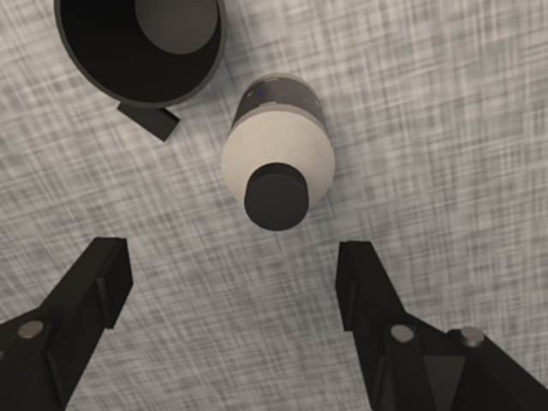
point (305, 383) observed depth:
0.458 m
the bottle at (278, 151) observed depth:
0.210 m
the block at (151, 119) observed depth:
0.315 m
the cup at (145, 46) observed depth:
0.286 m
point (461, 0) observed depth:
0.284 m
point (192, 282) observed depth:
0.398 m
